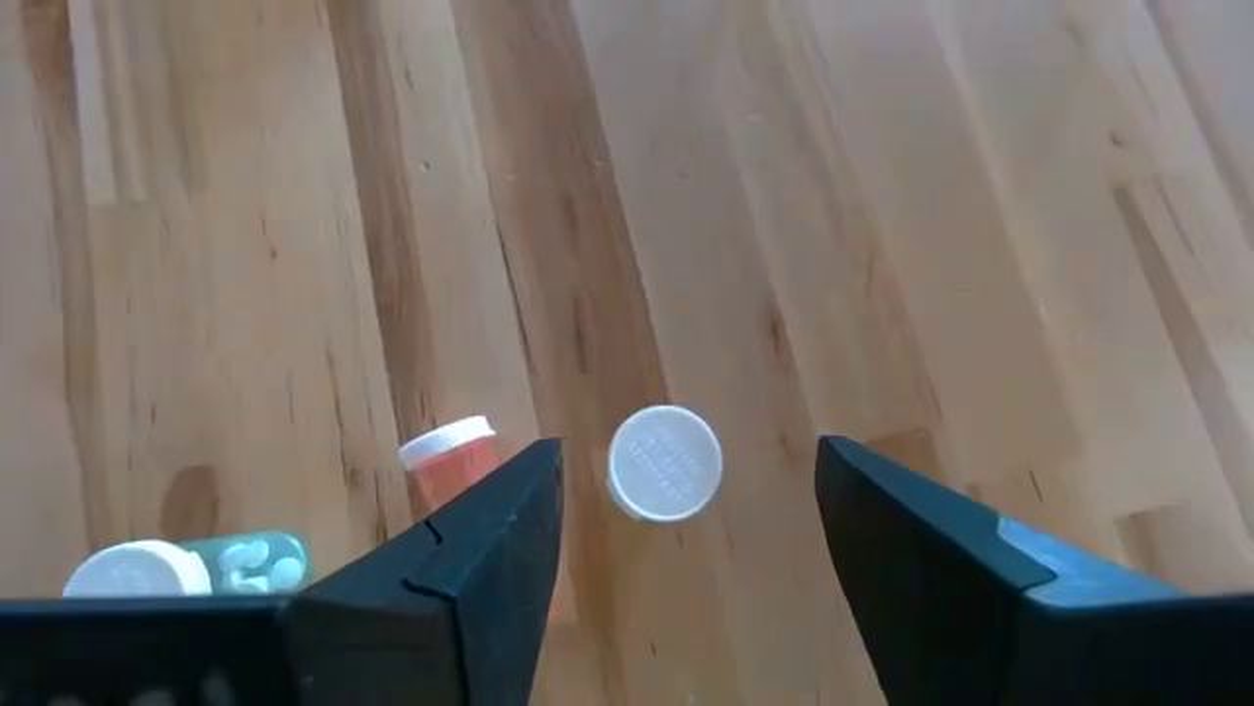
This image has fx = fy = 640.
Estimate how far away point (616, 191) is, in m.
0.223
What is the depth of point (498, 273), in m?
0.214
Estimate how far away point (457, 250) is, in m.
0.215
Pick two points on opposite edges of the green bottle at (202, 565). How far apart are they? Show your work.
Physical size ≈ 6.2 cm
Endpoints: (74, 573), (306, 559)
Size in the image = sqrt((306 - 74)^2 + (573 - 559)^2) = 232 px
